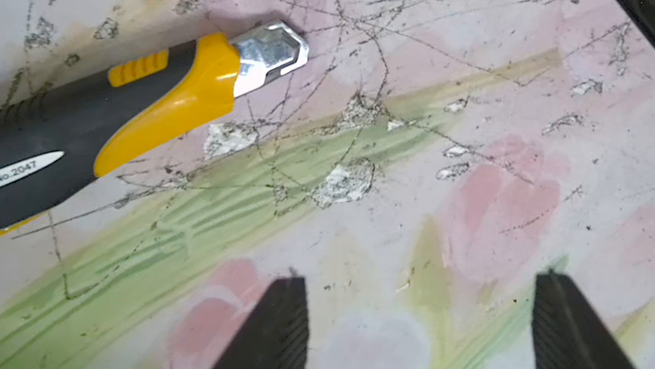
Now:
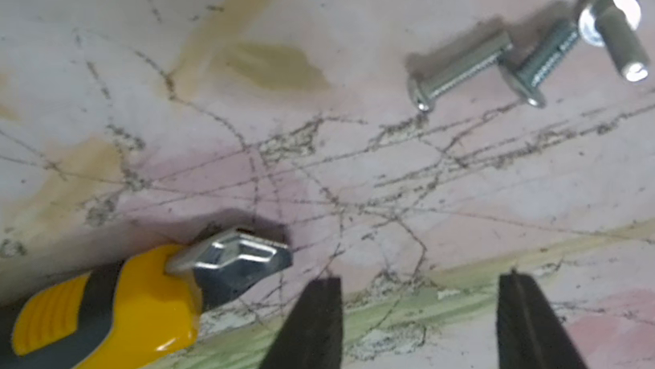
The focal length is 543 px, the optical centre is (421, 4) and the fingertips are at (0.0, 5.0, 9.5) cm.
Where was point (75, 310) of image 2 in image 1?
[164, 57]
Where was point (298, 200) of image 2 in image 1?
[319, 9]
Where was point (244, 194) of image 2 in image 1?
out of view
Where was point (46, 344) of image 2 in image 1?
[138, 78]
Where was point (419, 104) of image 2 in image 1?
out of view
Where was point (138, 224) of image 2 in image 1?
[209, 17]
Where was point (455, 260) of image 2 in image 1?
[404, 87]
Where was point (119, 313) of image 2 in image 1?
[199, 56]
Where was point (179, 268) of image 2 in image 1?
[238, 43]
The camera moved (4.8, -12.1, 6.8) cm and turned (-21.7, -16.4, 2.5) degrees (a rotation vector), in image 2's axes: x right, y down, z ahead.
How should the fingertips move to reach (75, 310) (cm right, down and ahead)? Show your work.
Match in image 1: (164, 57)
Lens distortion: small
With the camera's turn undone = (164, 57) rotated by (21.7, 16.4, -2.5) degrees = (330, -142)
Parallax in y = -142 - 310 = -452 px
Pixels from centre = -142 - 4 = -146 px
Depth = (focal length * move down - pixels from centre * move ahead) / parallax = (543 * (-12.1) - (-146) * 6.8) / (-452) = (-6570.3 - (-992.8)) / (-452) = -5577.5 / (-452) = 12.3 cm
Right of the camera ~ -7.9 cm
Down from the camera ~ 6.5 cm
Offset = (right, down, depth) - fingertips = (-7.9, 6.5, 12.3) - (0.0, 5.0, 9.5) = (-7.9, 1.5, 2.8) cm
Between the fingers? no
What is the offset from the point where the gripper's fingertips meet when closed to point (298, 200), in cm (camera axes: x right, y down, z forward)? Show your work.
Match in image 1: (319, 9)
Lens distortion: small
With the camera's turn undone = (319, 9) rotated by (21.7, 16.4, -2.5) degrees = (472, -205)
Parallax in y = -205 - 200 = -405 px
Pixels from centre = -205 - 4 = -209 px
Depth = (focal length * move down - pixels from centre * move ahead) / parallax = (543 * (-12.1) - (-209) * 6.8) / (-405) = (-6570.3 - (-1421.2)) / (-405) = -5149.1 / (-405) = 12.7 cm
Right of the camera ~ -2.9 cm
Down from the camera ~ 4.3 cm
Offset = (right, down, depth) - fingertips = (-2.9, 4.3, 12.7) - (0.0, 5.0, 9.5) = (-2.9, -0.7, 3.2) cm
Between the fingers? no
